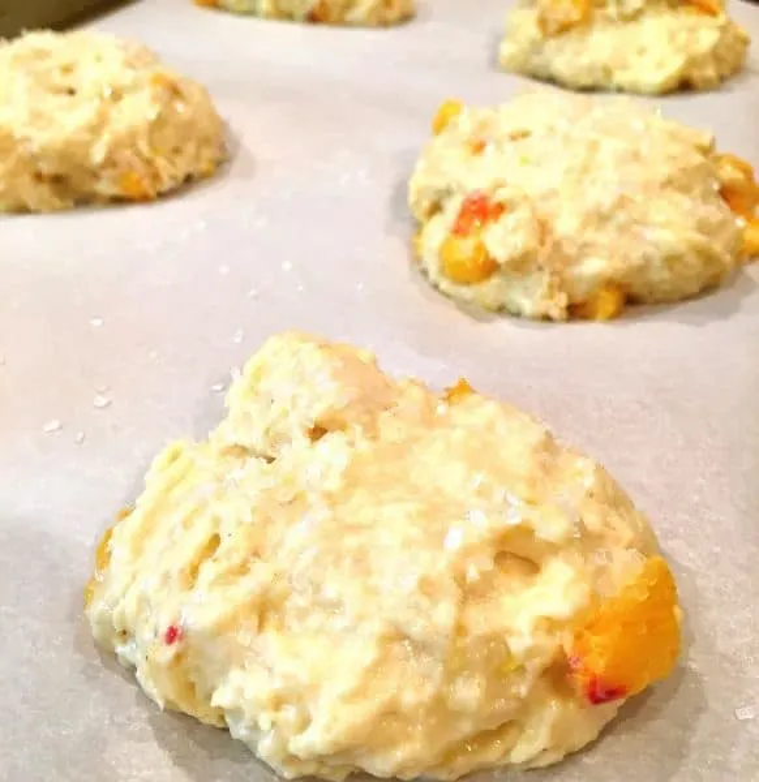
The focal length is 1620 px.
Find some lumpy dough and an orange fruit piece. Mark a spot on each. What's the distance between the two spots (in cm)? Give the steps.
Lumpy dough: at (384, 579), depth ≈ 20.1 cm
Orange fruit piece: at (629, 637), depth ≈ 19.9 cm
Difference across the image ≈ 3.1 cm
Depth difference = 20.1 - 19.9 = 0.2 cm
Distance = √(difference across the image² + depth difference²) = √(3.1² + 0.2²) = 3.1 cm
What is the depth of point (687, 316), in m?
0.28
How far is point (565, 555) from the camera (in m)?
0.21
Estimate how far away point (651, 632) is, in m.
0.20
